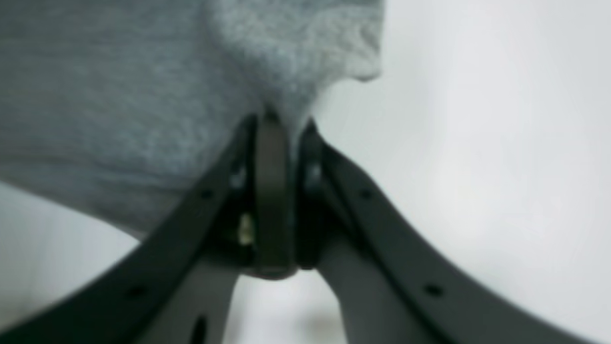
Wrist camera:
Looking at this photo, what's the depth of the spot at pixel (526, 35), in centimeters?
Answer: Maybe 23.3 centimetres.
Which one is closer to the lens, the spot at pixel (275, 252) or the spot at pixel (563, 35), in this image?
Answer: The closer one is the spot at pixel (275, 252).
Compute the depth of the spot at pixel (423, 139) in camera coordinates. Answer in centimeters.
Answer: It's 22.9 centimetres away.
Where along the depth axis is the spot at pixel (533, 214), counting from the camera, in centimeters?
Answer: Depth: 22.1 centimetres.
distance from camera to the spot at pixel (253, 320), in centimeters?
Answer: I'd estimate 22.2 centimetres.
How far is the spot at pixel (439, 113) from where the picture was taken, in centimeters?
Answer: Roughly 23.0 centimetres.
